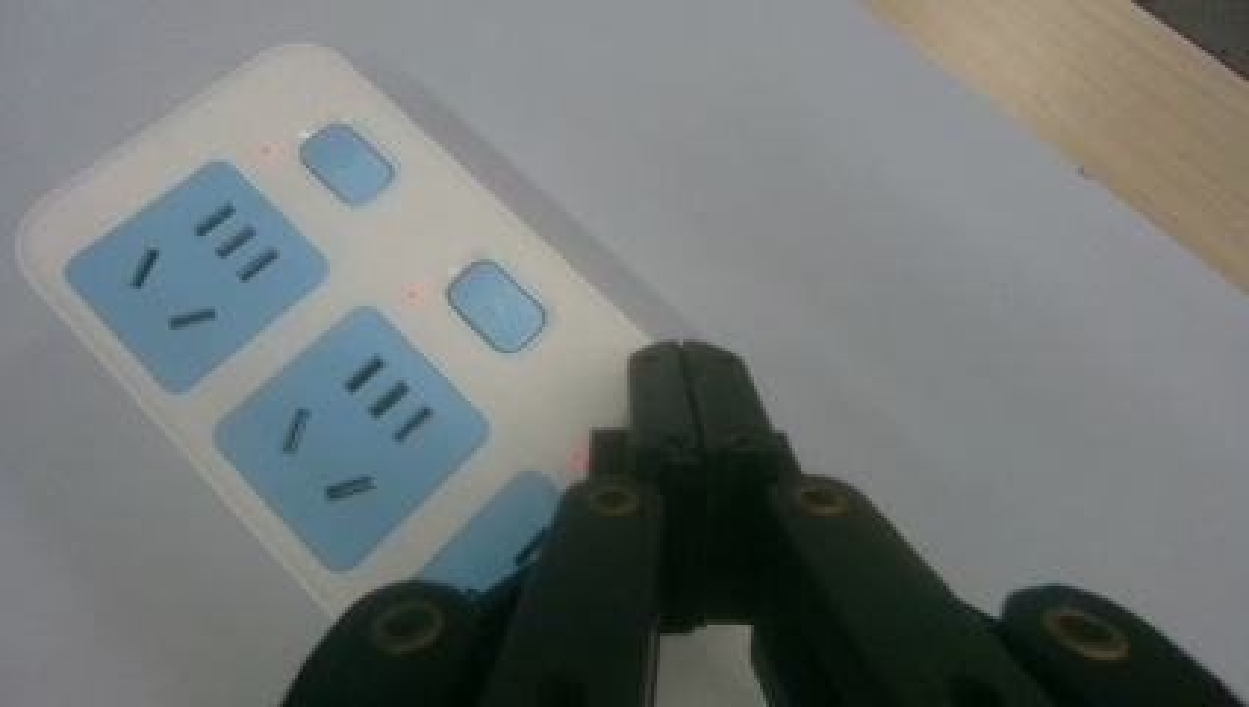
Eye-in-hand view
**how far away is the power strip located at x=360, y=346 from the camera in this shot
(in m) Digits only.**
0.113

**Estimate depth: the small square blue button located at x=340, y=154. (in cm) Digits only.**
12.4

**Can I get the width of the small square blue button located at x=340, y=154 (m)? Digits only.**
0.012

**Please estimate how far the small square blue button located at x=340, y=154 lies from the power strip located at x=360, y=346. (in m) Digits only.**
0.040

